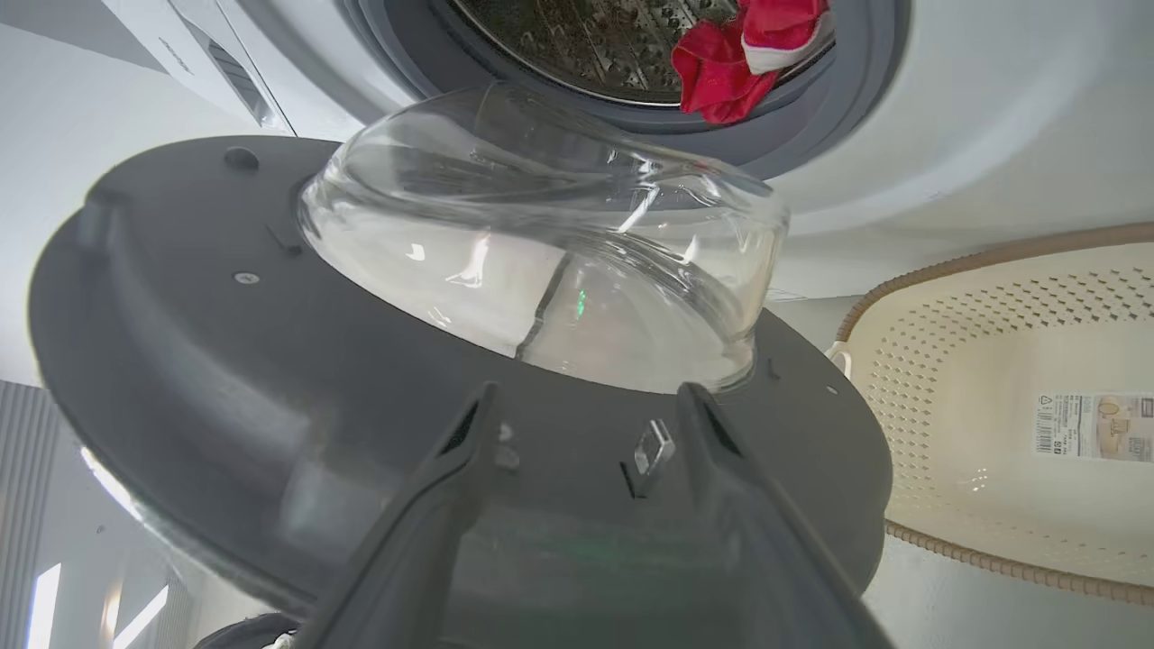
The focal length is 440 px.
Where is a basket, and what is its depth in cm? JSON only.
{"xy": [946, 360], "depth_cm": 41.0}
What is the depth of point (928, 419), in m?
0.411
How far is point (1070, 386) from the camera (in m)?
0.381
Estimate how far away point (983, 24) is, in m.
0.170
